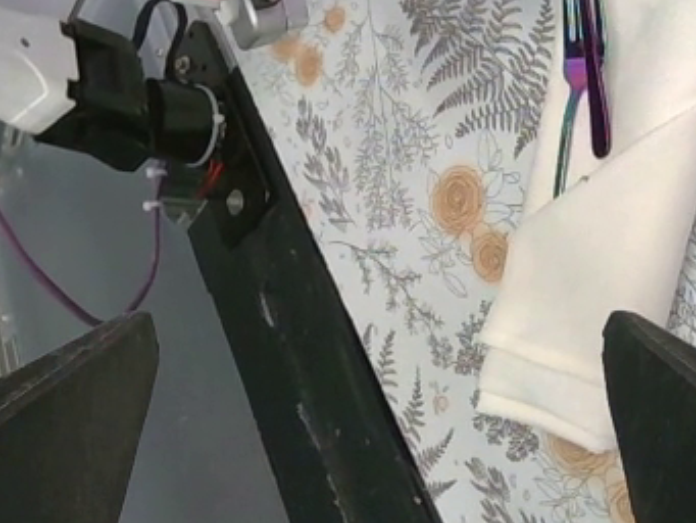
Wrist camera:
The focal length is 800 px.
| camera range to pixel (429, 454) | 18.4 in |
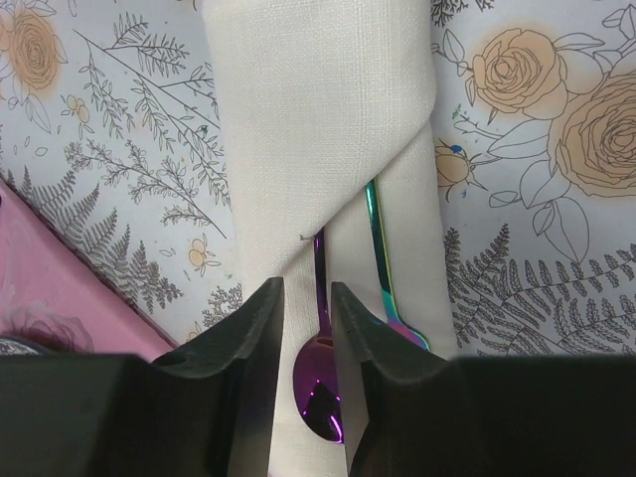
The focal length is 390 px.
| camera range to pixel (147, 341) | 9.4 in |
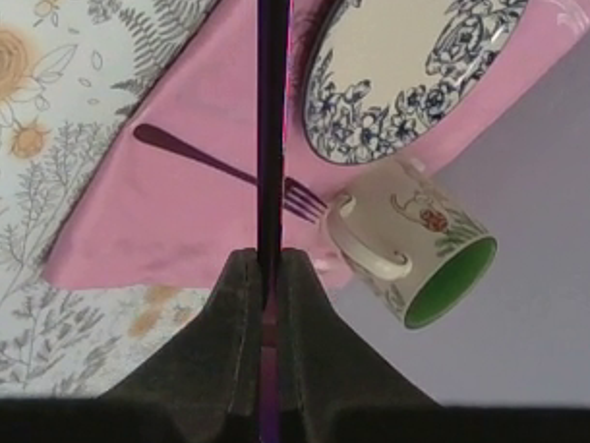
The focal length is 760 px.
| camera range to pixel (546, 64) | 25.5 in |
